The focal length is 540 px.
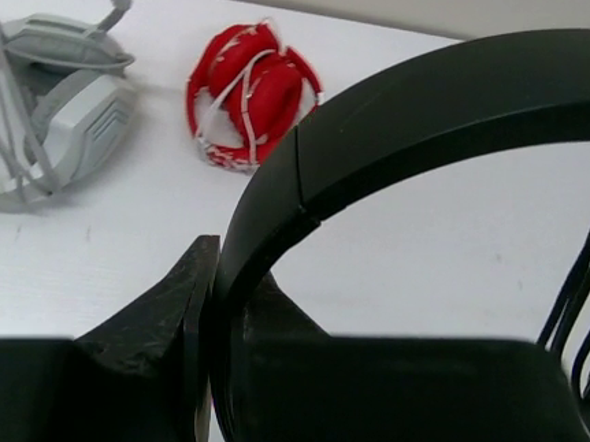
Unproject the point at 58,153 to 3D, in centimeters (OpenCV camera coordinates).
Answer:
(-20.4, -5.8, 44.5)

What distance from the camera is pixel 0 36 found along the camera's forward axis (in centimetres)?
46.3

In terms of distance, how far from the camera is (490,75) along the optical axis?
0.078 metres

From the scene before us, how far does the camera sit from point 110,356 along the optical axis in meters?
0.070

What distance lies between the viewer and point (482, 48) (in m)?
0.085

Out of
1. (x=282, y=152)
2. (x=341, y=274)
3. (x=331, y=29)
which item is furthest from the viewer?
(x=331, y=29)

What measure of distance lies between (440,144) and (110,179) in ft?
1.630

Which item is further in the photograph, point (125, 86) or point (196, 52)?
point (196, 52)

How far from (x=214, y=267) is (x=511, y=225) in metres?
0.579

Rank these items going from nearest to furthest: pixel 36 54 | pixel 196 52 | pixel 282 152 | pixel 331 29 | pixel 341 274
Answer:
1. pixel 282 152
2. pixel 36 54
3. pixel 341 274
4. pixel 196 52
5. pixel 331 29

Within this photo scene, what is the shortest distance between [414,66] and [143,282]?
0.451 metres

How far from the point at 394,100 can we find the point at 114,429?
6.0 centimetres

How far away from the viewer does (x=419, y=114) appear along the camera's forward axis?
0.077 metres

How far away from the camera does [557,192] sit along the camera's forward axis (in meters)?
0.668

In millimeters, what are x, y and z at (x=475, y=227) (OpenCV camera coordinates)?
(200, 7, 620)

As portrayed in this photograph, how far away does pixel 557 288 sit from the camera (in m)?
0.621

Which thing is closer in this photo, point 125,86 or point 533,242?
point 125,86

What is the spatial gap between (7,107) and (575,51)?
1.620 ft

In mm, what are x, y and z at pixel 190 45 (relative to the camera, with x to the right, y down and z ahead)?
(-120, -202, 603)

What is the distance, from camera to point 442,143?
0.073m

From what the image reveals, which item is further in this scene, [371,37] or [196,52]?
[371,37]

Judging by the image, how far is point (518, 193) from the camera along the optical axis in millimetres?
653
